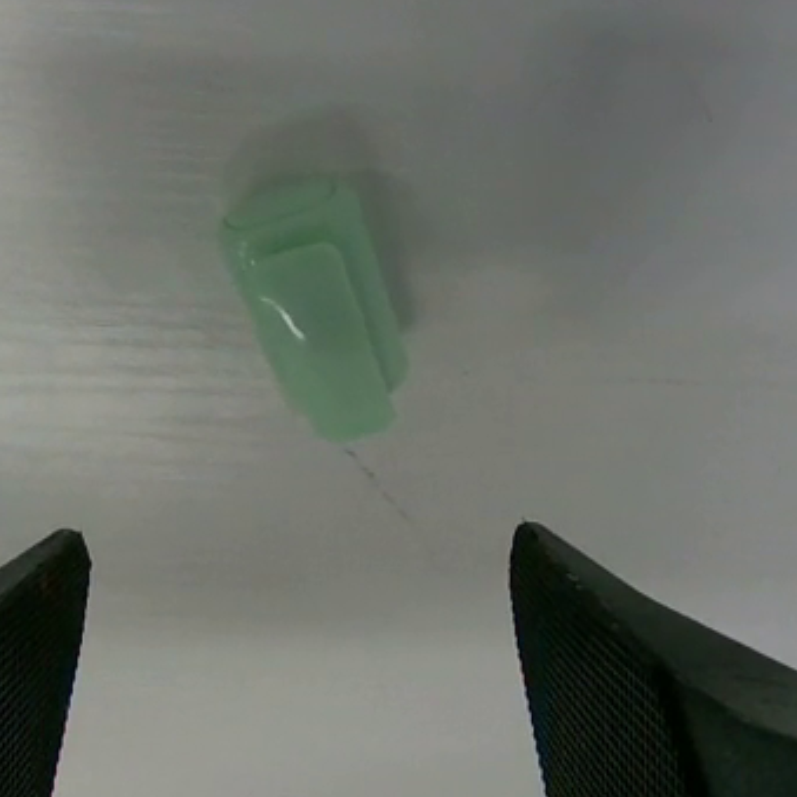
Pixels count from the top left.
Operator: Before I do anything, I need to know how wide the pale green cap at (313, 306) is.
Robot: 2.3 centimetres
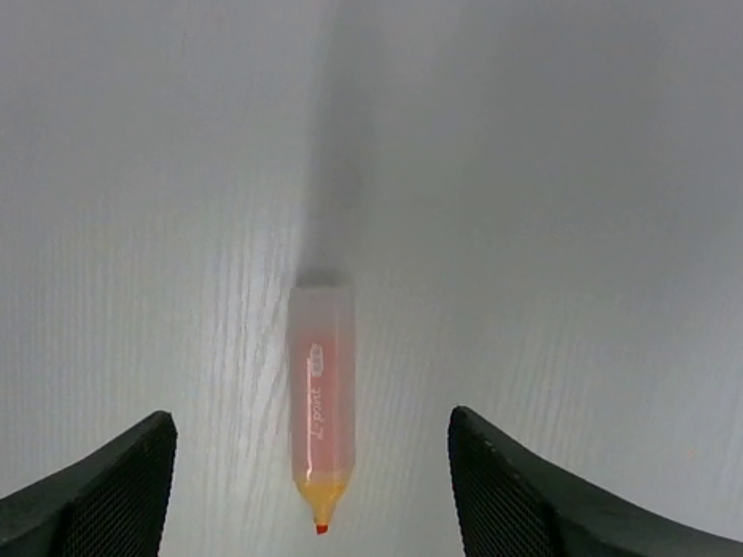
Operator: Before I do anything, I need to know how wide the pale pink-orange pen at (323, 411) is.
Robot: 2.6 centimetres
